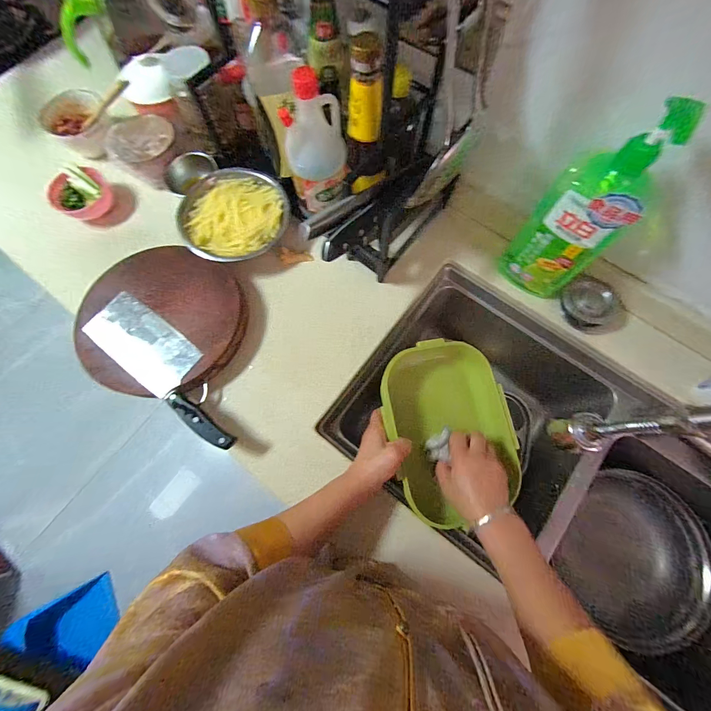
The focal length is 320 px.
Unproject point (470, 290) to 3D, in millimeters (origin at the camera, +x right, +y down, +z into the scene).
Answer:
(213, -121, 592)

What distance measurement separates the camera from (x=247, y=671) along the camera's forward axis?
193mm

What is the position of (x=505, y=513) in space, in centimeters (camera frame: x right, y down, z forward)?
(18.2, 19.1, 38.9)

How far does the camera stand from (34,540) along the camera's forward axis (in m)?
1.339

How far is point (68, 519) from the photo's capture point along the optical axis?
1404 mm

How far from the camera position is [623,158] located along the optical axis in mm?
349

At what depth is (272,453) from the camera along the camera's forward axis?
19.43 inches

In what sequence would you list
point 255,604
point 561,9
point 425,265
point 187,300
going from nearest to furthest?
point 255,604 → point 561,9 → point 187,300 → point 425,265

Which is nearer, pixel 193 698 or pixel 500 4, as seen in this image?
pixel 193 698

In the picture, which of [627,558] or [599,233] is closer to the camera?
[599,233]

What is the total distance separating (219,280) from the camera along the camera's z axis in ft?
1.723

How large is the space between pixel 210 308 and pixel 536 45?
54.4cm

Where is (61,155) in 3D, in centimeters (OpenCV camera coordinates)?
(-72.6, -49.5, 79.4)

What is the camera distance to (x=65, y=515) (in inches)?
55.18

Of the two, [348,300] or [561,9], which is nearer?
[561,9]

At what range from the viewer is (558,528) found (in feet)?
1.642

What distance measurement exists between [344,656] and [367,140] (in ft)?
1.753

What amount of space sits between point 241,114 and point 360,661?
0.767 metres

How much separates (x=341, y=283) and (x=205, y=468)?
170.4cm

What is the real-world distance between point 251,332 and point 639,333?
2.122 feet

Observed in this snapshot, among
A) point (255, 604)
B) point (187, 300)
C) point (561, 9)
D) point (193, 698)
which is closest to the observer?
point (193, 698)

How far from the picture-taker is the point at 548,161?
460 mm

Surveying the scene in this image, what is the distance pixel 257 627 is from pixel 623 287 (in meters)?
0.661
